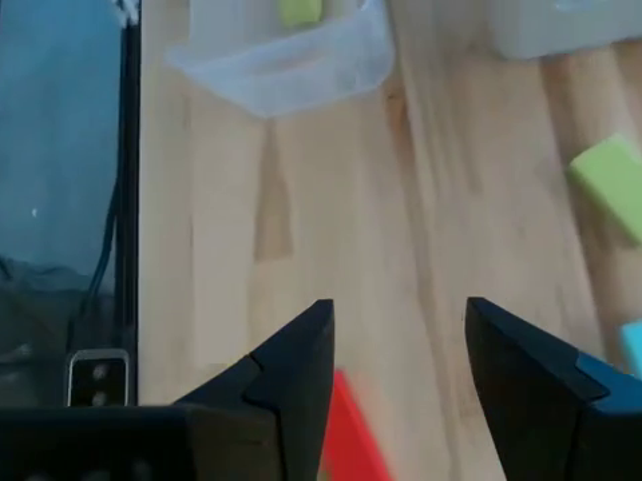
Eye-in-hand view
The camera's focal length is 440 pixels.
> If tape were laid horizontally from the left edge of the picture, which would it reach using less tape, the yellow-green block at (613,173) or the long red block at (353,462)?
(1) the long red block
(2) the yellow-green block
1
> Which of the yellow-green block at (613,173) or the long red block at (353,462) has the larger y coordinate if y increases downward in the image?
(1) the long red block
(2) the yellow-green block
1
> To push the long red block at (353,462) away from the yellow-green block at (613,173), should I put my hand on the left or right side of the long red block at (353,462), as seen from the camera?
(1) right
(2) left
1
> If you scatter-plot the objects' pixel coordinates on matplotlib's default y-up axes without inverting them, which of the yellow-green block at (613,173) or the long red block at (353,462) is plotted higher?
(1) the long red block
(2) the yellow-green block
1
